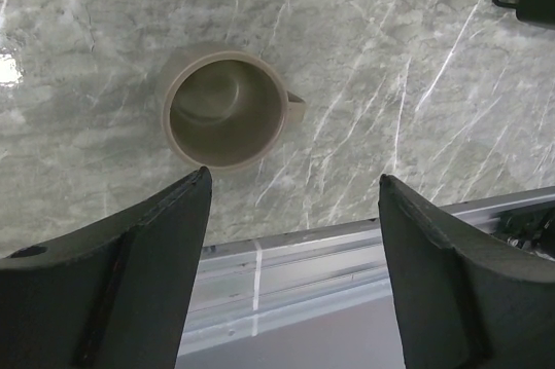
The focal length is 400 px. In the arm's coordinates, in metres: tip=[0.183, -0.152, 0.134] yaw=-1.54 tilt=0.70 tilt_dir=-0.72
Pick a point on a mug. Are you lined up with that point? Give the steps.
Mug: at (228, 105)
Spot straight below the gripper: (204, 96)
Gap right in the picture ≈ 0.014 m
Gap up in the picture ≈ -0.007 m
Picture right, in the arm's axes = (cos(yaw), sin(yaw)) = (cos(-1.54), sin(-1.54)) = (0.031, -1.000)
Picture up, in the arm's axes = (-sin(yaw), cos(yaw)) = (1.000, 0.031)
Move = gap right × picture right + gap up × picture up = 0.014 × (0.031, -1.000) + (-0.007) × (1.000, 0.031) = (-0.007, -0.014) m
Target = tip + move = (0.183, -0.152) + (-0.007, -0.014) = (0.176, -0.166) m
Length of the move = √((-0.007)² + (-0.014)²) = 0.016 m
Lined up (within 0.02 m)? 0.016 < 0.02, so yes
